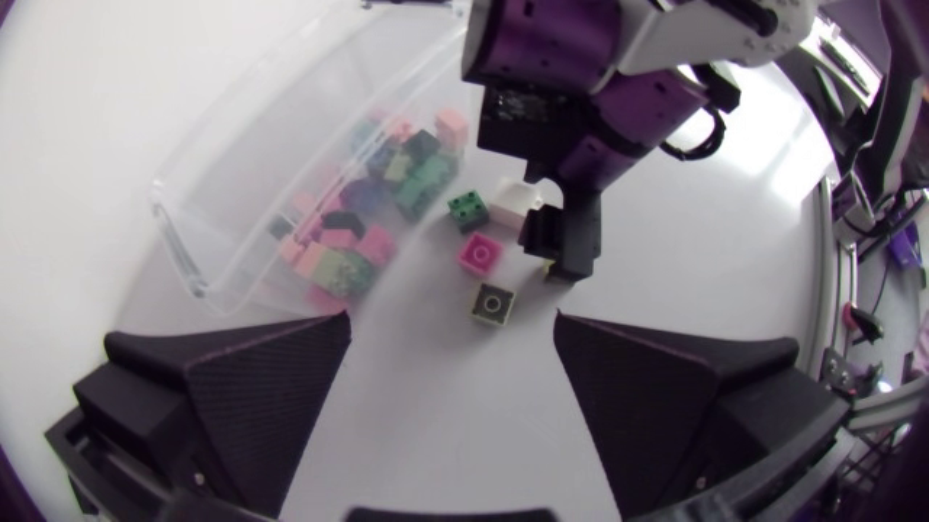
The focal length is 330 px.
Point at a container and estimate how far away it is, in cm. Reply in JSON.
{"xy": [285, 208], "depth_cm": 15.2}
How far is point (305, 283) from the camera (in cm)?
21.3
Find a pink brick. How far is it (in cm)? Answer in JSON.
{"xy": [479, 255], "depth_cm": 29.8}
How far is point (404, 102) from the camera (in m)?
0.186
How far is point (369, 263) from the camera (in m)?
0.283
